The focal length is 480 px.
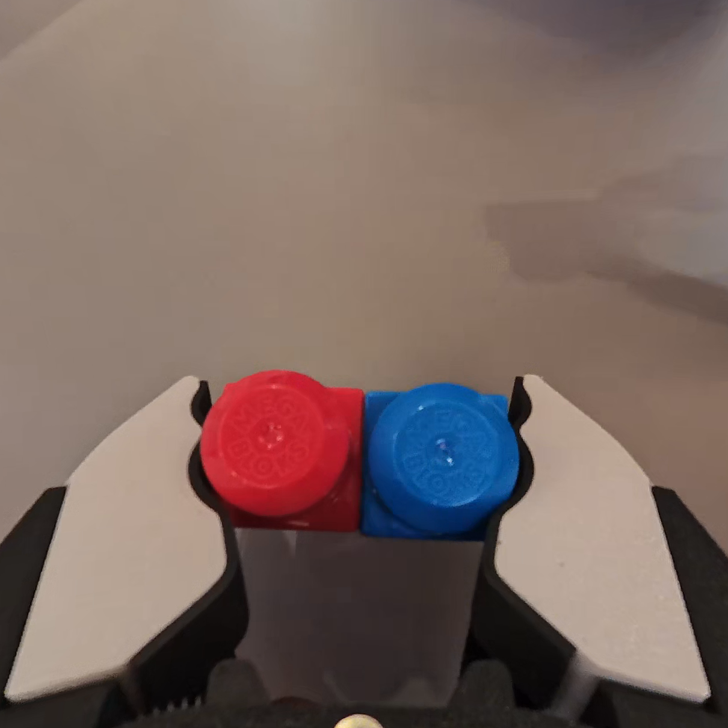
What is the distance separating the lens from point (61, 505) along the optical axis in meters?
0.081

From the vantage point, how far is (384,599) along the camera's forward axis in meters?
0.156

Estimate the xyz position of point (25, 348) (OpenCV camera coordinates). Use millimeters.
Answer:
(-143, -4, 208)

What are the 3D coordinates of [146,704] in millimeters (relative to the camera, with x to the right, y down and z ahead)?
(-28, 45, 59)

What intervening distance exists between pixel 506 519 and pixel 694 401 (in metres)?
0.151

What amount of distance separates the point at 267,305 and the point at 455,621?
0.478 ft

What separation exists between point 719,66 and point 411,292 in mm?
223

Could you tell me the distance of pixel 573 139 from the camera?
257 mm

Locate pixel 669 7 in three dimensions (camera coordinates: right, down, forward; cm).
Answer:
(17.9, -20.4, 30.6)

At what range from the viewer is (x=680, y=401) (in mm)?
187

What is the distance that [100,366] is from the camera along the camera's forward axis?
0.202 metres

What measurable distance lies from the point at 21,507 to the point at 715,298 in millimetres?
289

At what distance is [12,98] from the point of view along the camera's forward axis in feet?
0.933

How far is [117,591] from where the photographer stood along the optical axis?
6.6cm

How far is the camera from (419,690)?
0.469 ft

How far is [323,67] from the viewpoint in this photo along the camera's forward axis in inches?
11.41
